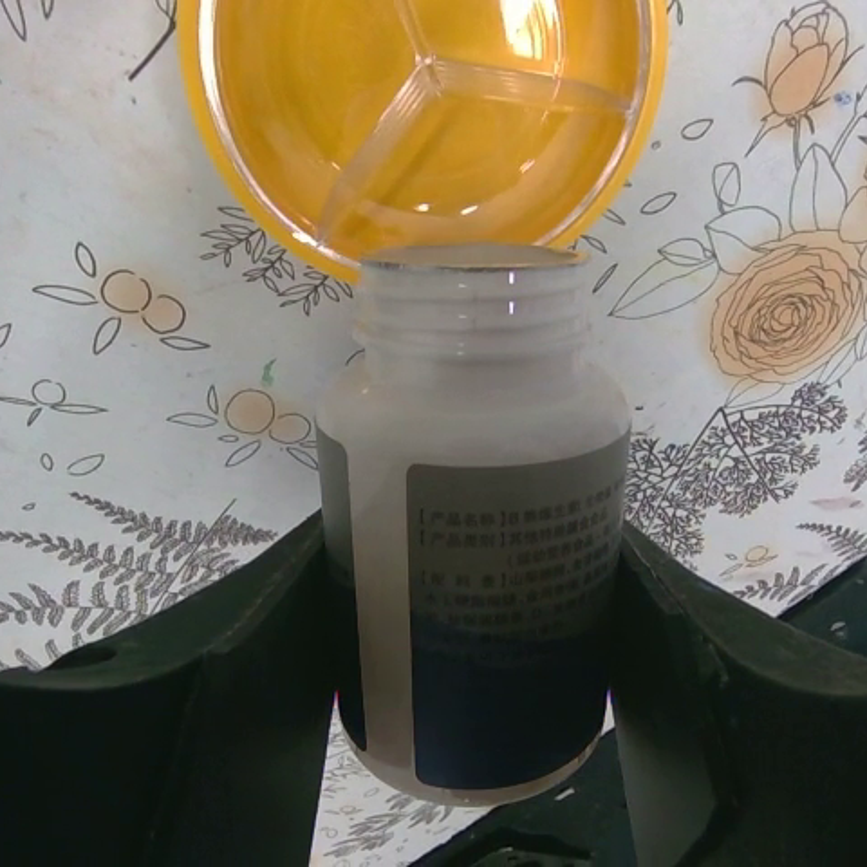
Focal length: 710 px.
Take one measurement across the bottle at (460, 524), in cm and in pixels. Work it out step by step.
Real size ≈ 4.5 cm
Edge pixels: (326, 524), (620, 524)
Size in pixels = 620 - 326 = 294 px
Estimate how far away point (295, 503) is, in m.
0.182
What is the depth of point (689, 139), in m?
0.137
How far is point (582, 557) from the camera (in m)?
0.104
